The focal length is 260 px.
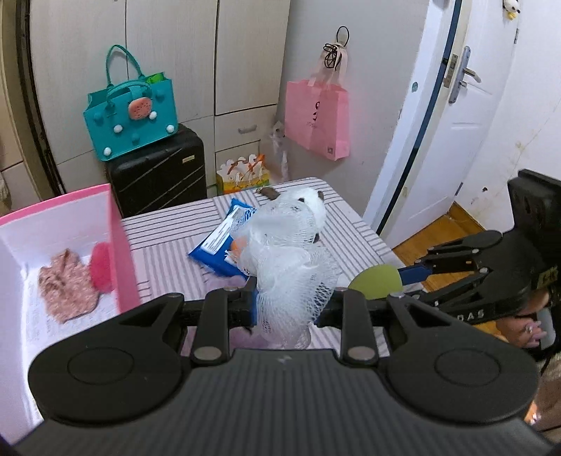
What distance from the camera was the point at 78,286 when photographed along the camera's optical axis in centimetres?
22.9

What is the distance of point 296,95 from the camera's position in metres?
0.950

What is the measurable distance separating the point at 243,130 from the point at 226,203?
2.799 feet

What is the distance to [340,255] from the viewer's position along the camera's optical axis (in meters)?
0.367

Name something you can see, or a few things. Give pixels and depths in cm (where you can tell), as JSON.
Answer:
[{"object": "red puff", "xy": [102, 267], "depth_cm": 25.3}, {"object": "knitted pink cloth", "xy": [67, 284], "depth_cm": 22.7}, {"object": "striped table", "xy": [354, 225], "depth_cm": 42.0}, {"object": "white mesh bath pouf", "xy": [288, 267]}]

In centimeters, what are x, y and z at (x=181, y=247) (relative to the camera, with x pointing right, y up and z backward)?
(-13.9, -4.1, -34.0)

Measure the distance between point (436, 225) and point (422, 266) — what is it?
4.935ft

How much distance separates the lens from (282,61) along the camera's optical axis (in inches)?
41.35

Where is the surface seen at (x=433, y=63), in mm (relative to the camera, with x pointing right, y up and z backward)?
(471, 477, -611)

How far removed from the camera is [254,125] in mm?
1194

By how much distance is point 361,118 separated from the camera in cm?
82.7

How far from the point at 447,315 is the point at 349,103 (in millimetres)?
898

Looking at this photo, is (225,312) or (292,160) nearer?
(225,312)

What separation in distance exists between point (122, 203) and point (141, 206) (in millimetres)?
72

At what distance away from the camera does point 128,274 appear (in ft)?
0.790

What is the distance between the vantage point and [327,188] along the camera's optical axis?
0.489m

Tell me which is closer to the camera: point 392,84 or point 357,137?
point 392,84

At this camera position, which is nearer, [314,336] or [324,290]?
[324,290]
